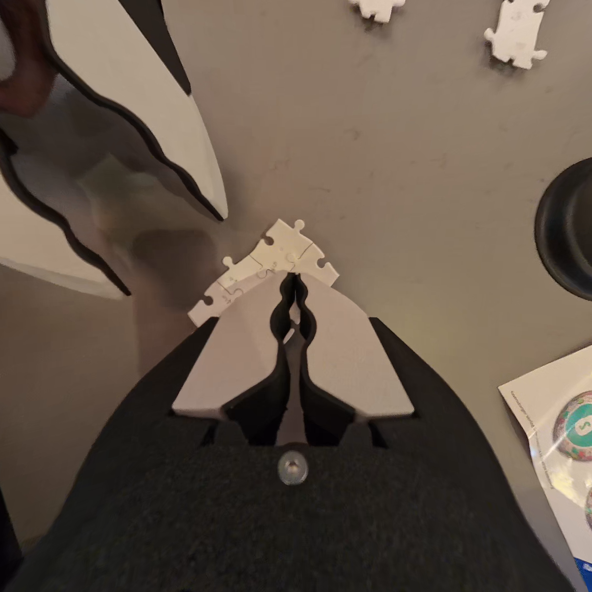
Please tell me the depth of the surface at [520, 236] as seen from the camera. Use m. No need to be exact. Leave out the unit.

0.16

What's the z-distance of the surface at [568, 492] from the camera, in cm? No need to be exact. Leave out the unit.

16

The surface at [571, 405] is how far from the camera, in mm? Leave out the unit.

155

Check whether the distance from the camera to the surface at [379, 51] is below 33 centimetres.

yes

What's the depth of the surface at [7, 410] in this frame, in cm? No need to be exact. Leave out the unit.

15

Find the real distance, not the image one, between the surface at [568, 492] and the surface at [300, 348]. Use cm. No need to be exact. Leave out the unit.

19

